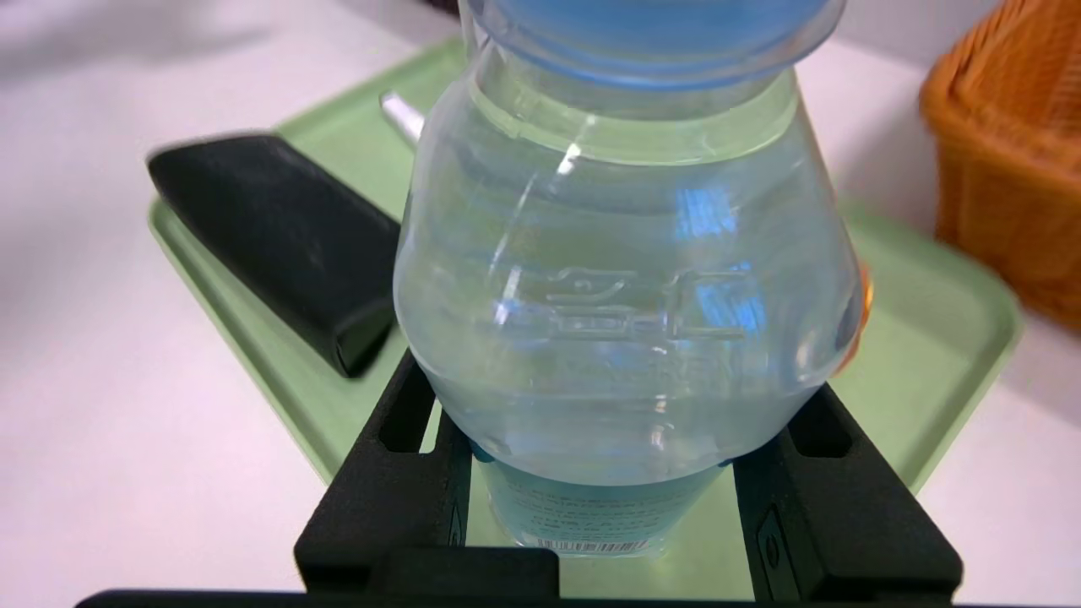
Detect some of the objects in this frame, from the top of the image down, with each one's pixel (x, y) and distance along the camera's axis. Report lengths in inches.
- orange wicker basket: [1002, 109]; 10.1 in
- black case: [320, 255]; 9.5 in
- green tray: [942, 328]; 9.6 in

